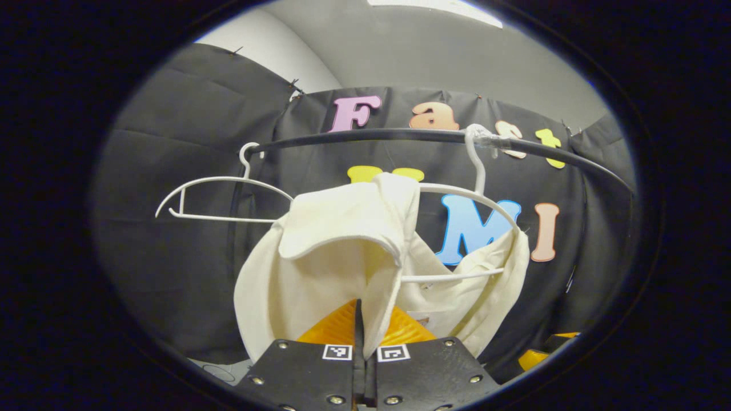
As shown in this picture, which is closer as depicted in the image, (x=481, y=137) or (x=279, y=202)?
(x=481, y=137)

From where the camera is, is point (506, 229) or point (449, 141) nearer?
point (449, 141)

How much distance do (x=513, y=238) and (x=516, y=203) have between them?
61.9 cm

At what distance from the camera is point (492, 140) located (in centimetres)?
17.9

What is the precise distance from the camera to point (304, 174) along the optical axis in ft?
3.028

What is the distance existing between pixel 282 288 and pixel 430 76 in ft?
9.250

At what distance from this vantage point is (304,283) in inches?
5.74

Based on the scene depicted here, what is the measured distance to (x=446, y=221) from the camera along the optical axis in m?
0.705

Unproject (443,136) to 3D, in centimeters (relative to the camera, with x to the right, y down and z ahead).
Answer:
(10.6, -11.1, 21.2)

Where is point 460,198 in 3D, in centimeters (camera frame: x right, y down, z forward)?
(40.1, -4.8, 69.0)

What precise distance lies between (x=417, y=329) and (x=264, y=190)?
103.7 cm

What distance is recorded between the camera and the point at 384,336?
0.268ft

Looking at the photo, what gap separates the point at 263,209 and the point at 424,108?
3.631 feet

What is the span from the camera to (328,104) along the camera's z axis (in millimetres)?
999

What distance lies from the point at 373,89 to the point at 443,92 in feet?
1.490

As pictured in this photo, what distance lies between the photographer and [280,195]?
0.895 meters

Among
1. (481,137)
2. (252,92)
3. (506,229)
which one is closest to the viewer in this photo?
(481,137)

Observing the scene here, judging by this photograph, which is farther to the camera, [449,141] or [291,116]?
[291,116]

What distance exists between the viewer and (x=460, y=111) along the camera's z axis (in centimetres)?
80.2

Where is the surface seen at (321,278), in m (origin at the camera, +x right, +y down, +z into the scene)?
(-0.039, 0.071, 0.150)

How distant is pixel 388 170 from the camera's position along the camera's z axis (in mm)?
844

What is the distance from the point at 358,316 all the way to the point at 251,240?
0.949 meters

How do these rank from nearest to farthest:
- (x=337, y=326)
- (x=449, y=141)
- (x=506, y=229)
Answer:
(x=337, y=326) < (x=449, y=141) < (x=506, y=229)
